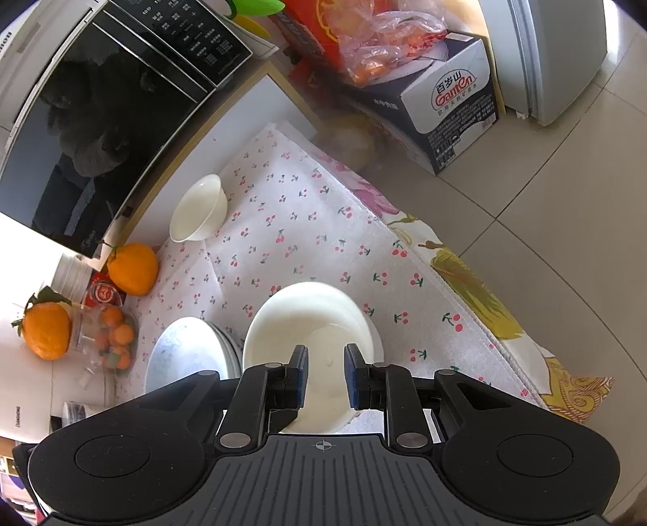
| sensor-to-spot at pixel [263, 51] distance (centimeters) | 37 |
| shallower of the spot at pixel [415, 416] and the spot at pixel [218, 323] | spot at pixel [415, 416] |
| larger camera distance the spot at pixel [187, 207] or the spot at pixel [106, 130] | spot at pixel [187, 207] |
